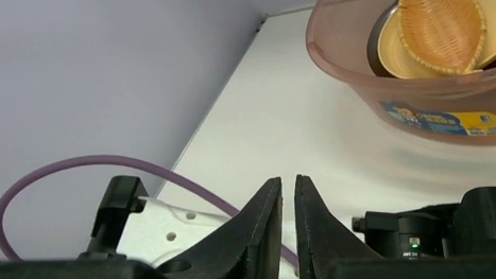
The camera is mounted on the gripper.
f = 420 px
How much left-right adjustment before the fingers are lined up with the yellow-blue sticker @ (446, 122)? Report lengths in meters. 0.169 m right.
How deep is the yellow-blue sticker @ (446, 122) relative to the fingertips, in the gripper's pointing direction? Report lengths in meters. 0.232 m.
